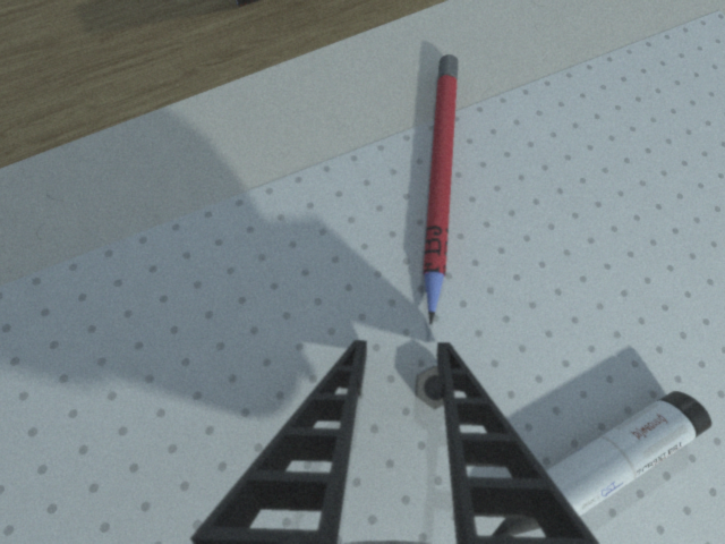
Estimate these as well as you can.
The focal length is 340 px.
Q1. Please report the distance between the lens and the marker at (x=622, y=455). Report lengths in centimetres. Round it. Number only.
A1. 10

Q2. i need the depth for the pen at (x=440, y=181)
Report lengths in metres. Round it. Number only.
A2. 0.13

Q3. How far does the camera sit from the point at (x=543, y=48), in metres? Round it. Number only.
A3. 0.16

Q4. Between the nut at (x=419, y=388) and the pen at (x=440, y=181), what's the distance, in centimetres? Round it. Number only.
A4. 8

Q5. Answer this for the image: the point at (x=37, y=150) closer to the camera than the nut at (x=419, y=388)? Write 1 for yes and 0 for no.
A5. 0

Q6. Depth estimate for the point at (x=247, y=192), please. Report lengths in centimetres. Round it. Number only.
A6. 15

